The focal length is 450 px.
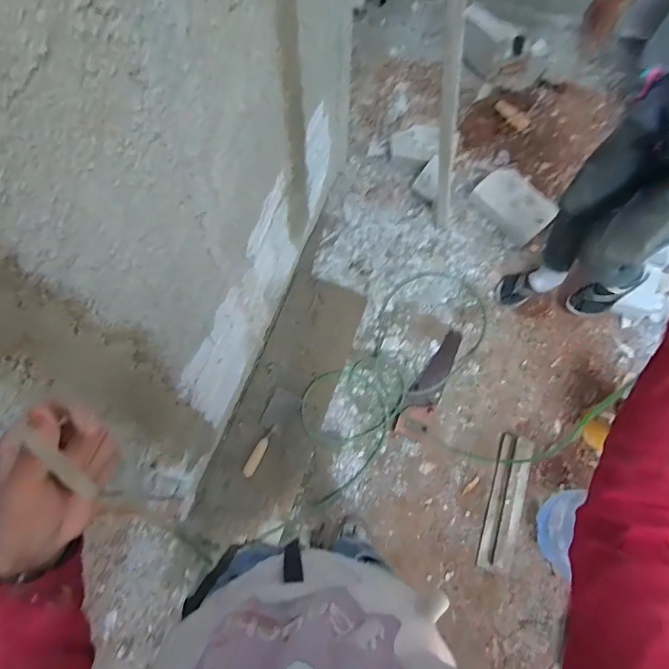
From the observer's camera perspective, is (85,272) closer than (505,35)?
Yes

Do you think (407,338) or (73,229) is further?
(407,338)

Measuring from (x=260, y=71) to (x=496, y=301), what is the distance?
1.139m

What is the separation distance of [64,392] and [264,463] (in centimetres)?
85.9

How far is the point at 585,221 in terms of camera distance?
1227mm

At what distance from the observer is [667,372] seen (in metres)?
0.358

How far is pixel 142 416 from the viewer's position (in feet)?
2.927

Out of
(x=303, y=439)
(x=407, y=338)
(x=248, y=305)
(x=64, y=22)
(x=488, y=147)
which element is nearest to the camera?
(x=64, y=22)

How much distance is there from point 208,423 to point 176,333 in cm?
44.5

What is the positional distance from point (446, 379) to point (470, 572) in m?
0.606

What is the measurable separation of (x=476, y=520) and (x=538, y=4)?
2397 mm

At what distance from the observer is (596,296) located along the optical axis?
5.147ft

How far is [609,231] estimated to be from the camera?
1.148 m

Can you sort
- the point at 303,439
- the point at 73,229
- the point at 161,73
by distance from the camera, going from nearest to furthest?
1. the point at 73,229
2. the point at 161,73
3. the point at 303,439

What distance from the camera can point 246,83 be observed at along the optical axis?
87.5 centimetres

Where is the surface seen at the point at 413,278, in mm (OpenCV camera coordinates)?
(307, -217, 1742)

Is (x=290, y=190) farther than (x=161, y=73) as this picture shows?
Yes

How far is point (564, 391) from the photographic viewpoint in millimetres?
1546

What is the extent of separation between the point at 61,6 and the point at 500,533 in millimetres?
1531

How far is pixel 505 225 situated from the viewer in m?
1.800

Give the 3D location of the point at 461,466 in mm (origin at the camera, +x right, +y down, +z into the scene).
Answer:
(419, 434, 1469)

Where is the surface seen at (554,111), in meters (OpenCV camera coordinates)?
(1.010, -1.025, 2.049)

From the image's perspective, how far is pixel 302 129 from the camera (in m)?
1.268
